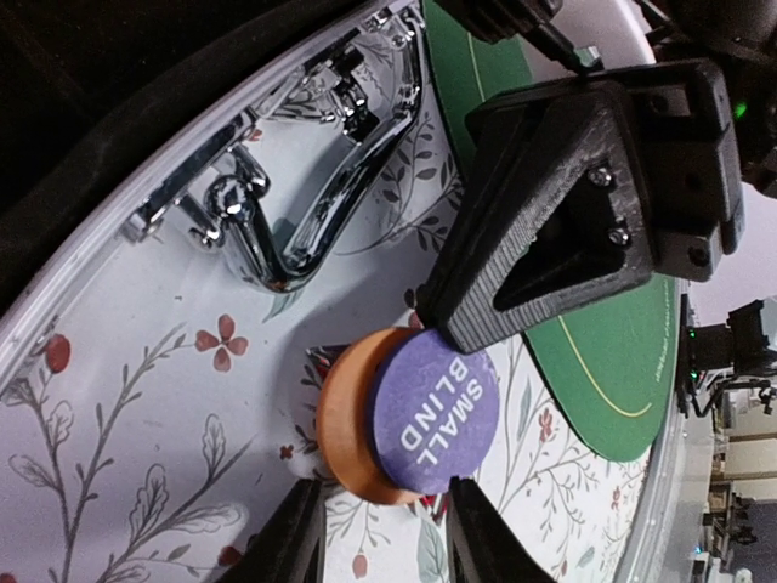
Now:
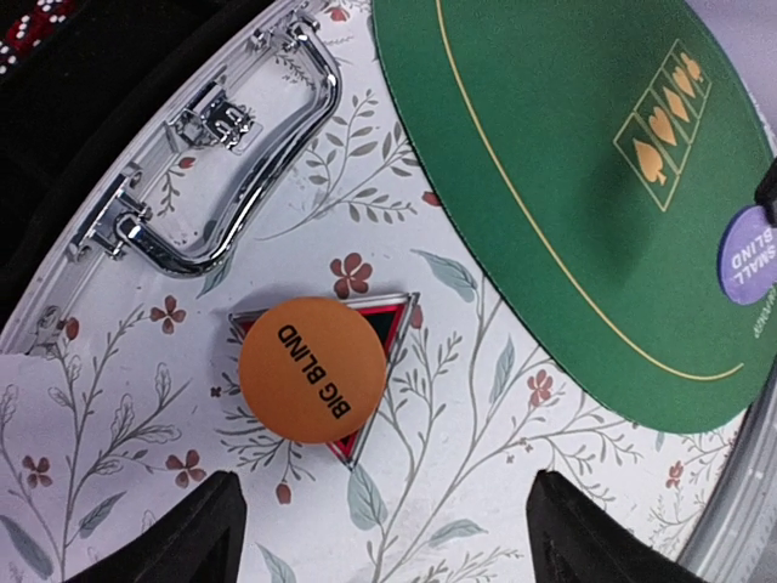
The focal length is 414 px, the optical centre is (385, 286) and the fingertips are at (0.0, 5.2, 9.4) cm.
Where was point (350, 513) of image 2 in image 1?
[418, 571]
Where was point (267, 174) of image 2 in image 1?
[370, 174]
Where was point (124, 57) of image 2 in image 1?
out of view
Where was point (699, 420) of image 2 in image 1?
[629, 451]
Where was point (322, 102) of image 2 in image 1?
[403, 112]
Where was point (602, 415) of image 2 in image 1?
[579, 448]
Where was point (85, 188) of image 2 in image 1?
[182, 114]
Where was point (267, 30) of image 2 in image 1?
[394, 13]
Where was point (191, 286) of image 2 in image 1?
[255, 303]
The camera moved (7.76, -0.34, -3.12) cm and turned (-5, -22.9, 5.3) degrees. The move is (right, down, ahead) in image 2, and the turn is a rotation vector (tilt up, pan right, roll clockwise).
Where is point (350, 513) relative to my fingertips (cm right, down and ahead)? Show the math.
Same point in image 1: (418, 571)
Lens distortion: large, but it mostly cancels out here
With the camera's turn undone = (418, 571) rotated by (5, 22.9, -5.3) degrees = (621, 541)
Disparity in x = 621 - 350 = 271 px
Pixels from centre = 621 - 385 = 236 px
Depth = (focal length * move right - pixels from centre * move ahead) / disparity = (414 * 7.76 - 236 * (-3.12)) / 271 = (3212.64 - (-736.32)) / 271 = 3948.96 / 271 = 14.6 cm
Right of the camera ~ -1.4 cm
Down from the camera ~ 8.9 cm
Offset = (right, down, depth) - fingertips = (-1.4, 8.9, 14.6) - (0.0, 5.2, 9.4) = (-1.4, 3.7, 5.2) cm
Between the fingers? no
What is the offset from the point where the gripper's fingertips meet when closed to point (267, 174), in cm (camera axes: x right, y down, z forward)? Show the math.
Same point in image 1: (370, 174)
Lens distortion: small
With the camera's turn undone = (370, 174) rotated by (5, 22.9, -5.3) degrees = (531, 119)
Disparity in x = 531 - 267 = 264 px
Pixels from centre = 531 - 385 = 146 px
Depth = (focal length * move right - pixels from centre * move ahead) / disparity = (414 * 7.76 - 146 * (-3.12)) / 264 = (3212.64 - (-455.52)) / 264 = 3668.16 / 264 = 13.9 cm
Right of the camera ~ -4.2 cm
Down from the camera ~ -4.0 cm
Offset = (right, down, depth) - fingertips = (-4.2, -4.0, 13.9) - (0.0, 5.2, 9.4) = (-4.2, -9.2, 4.5) cm
Between the fingers? no
